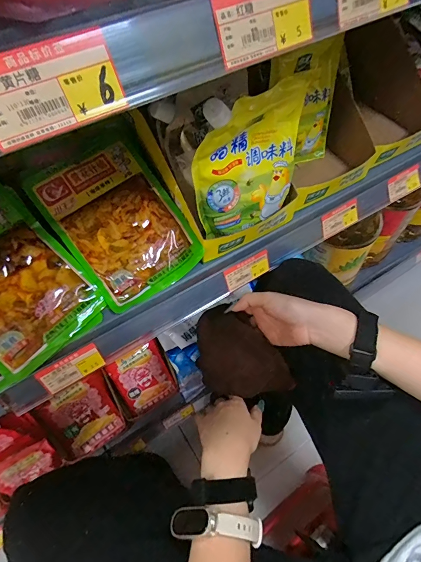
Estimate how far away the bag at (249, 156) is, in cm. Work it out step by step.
Endpoints: (304, 75), (206, 237)
Physical size: about 21.0 cm
Size in the image = sqrt((304 - 206)^2 + (237 - 75)^2) = 189 px
Focal length: about 340 px
Depth = focal length * physical size / size in the image = 340 * 21.0 / 189 = 37.8 cm
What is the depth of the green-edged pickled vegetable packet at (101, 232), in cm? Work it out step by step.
Endpoints: (75, 155), (163, 289)
Physical size: about 19.7 cm
Size in the image = sqrt((163 - 75)^2 + (289 - 155)^2) = 160 px
Depth = focal length * physical size / size in the image = 340 * 19.7 / 160 = 41.9 cm
